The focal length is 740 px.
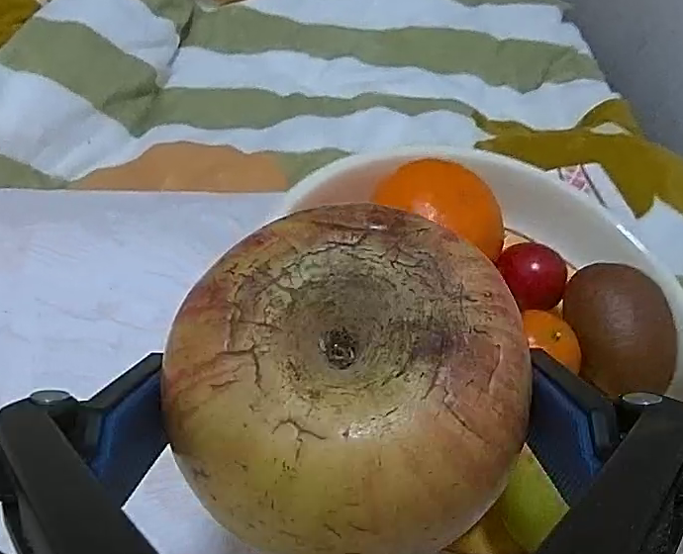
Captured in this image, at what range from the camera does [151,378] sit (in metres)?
0.131

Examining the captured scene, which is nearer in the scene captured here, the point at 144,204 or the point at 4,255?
the point at 4,255

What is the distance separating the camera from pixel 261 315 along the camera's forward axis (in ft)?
0.405

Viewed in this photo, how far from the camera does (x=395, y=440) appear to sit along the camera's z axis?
0.113 metres

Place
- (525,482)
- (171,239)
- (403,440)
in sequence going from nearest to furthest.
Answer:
(403,440) < (525,482) < (171,239)

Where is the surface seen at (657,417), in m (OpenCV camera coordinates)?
(0.045, 0.021, 0.099)

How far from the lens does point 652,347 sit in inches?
11.09

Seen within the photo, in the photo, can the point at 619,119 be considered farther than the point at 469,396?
Yes

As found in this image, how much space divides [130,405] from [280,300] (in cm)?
3.1

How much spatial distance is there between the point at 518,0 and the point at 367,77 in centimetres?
27.4

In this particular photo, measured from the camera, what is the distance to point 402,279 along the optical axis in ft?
0.413

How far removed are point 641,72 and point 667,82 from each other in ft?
0.181

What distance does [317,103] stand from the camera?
660mm

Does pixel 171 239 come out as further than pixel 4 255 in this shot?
Yes

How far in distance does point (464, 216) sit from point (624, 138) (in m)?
0.364

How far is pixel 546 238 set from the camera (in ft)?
1.116

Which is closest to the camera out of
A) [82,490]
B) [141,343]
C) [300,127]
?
[82,490]

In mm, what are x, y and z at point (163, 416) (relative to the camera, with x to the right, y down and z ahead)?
(-31, 25, 127)

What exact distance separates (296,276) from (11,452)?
0.188 feet

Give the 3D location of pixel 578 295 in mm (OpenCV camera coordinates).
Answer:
(95, 9, 288)

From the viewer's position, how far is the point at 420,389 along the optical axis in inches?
4.57

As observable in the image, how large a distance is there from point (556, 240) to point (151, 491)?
0.213 metres

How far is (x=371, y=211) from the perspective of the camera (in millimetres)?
136
